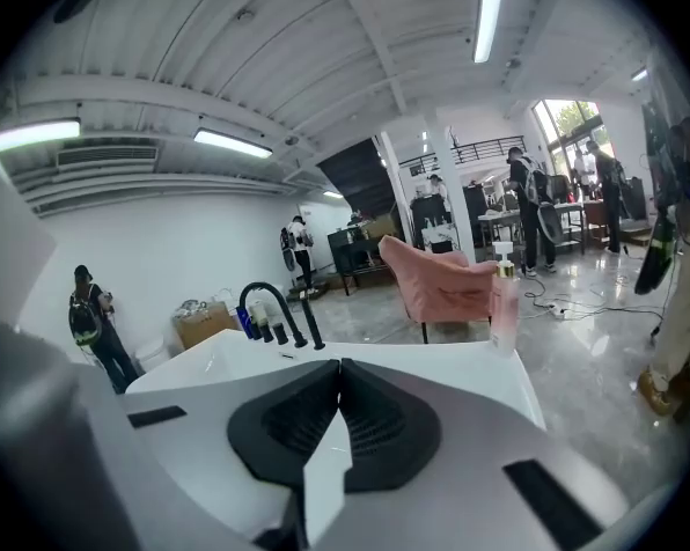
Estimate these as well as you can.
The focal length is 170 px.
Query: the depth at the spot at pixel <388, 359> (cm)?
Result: ~46.7 centimetres
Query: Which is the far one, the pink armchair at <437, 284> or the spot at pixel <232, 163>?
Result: the spot at pixel <232, 163>
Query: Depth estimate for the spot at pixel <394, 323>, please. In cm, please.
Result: ~176.8 centimetres
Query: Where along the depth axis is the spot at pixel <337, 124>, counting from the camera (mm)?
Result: ~2564 millimetres
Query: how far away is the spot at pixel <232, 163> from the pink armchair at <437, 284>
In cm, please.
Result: ~371.1 centimetres
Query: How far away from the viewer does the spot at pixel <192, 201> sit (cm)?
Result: ~236.2 centimetres
